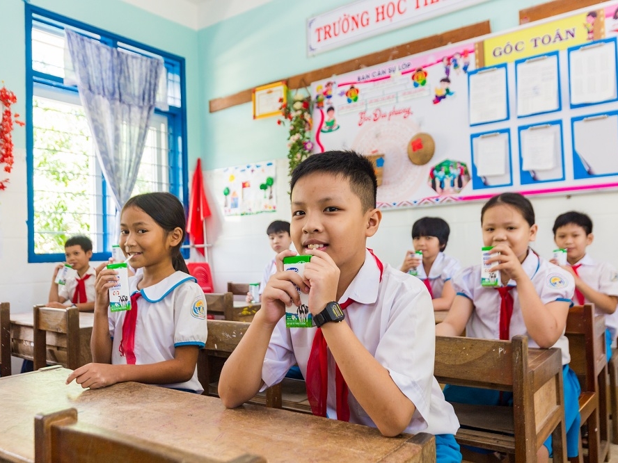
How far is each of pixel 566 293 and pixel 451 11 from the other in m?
2.77

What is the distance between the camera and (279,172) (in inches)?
189

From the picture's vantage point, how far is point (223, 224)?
529 cm

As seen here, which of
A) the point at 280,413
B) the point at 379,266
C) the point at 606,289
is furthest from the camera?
the point at 606,289

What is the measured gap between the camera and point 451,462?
1.00 m

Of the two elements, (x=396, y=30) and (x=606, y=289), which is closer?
(x=606, y=289)

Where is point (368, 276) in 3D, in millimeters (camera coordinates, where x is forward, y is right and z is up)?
(1124, 131, -99)

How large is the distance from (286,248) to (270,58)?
6.84ft

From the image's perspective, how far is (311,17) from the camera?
4652 mm

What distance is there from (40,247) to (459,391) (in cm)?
372

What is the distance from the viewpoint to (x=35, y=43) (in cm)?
435

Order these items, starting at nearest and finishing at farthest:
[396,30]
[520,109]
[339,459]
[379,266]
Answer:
1. [339,459]
2. [379,266]
3. [520,109]
4. [396,30]

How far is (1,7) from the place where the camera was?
4058 mm

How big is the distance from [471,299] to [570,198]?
1.81 m

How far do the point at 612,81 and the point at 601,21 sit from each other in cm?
39

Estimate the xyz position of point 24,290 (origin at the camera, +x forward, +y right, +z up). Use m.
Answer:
(4.08, -2.27, -0.47)

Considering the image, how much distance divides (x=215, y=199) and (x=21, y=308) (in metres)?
2.09

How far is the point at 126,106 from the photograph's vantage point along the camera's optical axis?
4.86 metres

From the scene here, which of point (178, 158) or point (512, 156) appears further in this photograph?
point (178, 158)

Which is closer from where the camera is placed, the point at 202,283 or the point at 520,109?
the point at 520,109

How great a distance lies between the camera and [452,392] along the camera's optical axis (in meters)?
1.88

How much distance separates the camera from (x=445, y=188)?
378cm

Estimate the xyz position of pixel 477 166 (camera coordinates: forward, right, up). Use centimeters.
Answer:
(363, 119, 46)
